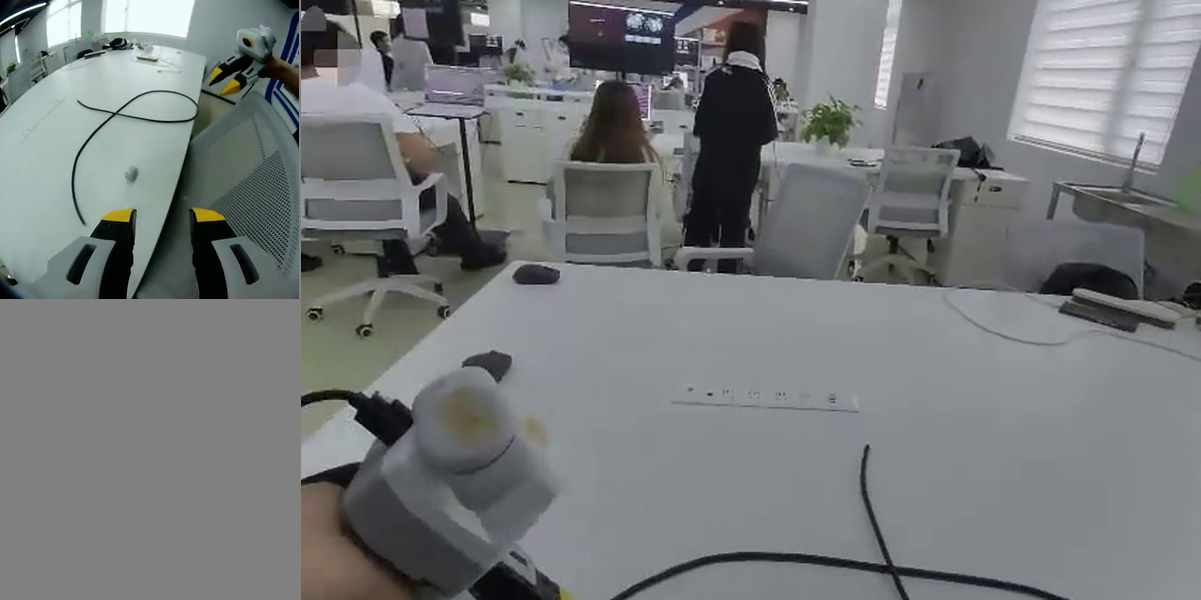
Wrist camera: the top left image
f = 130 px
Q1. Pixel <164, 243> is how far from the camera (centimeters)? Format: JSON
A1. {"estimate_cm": 22}

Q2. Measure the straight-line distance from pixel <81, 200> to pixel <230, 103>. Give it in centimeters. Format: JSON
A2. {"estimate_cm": 264}

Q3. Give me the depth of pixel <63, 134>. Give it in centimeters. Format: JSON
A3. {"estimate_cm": 36}

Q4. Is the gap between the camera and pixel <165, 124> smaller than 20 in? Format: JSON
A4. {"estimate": true}

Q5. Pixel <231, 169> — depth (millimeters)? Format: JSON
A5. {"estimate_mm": 209}

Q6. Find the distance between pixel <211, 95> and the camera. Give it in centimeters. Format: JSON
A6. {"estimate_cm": 210}

